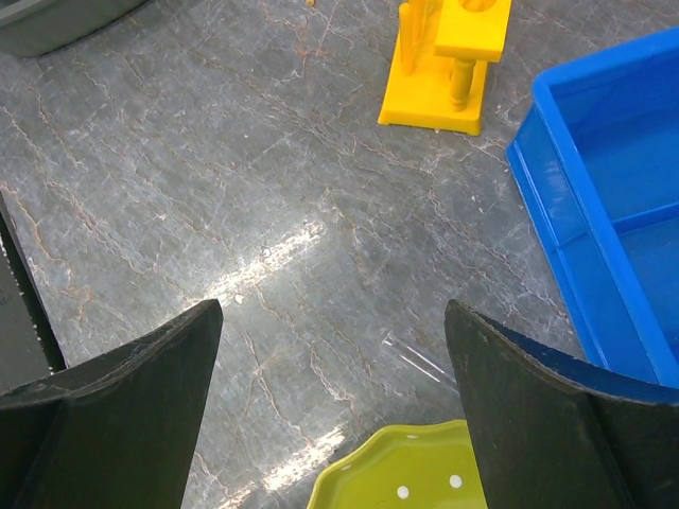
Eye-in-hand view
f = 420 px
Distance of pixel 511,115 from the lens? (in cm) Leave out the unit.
31.9

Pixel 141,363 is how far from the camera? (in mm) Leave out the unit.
90

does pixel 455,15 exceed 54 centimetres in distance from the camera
no

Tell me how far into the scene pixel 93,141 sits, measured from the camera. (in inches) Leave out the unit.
14.5

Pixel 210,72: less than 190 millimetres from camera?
no

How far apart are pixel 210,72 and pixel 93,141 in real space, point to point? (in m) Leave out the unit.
0.122

